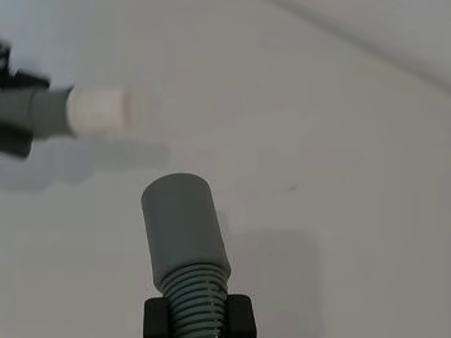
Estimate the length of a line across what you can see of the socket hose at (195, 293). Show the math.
Physical size ~ 2.1 cm
Opposite edges: (163, 297), (226, 291)
Size in pixels = sqrt((226 - 163)**2 + (297 - 291)**2) = 63 px
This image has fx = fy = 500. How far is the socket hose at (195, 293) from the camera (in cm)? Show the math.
Distance from the camera = focal length * physical size / size in pixels = 500 * 2.1 / 63 = 16.7 cm
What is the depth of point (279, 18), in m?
0.453
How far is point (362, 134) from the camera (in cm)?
36.4
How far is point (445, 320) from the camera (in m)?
0.286
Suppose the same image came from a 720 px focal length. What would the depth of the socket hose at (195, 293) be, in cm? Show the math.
Distance from the camera = focal length * physical size / size in pixels = 720 * 2.1 / 63 = 24.0 cm
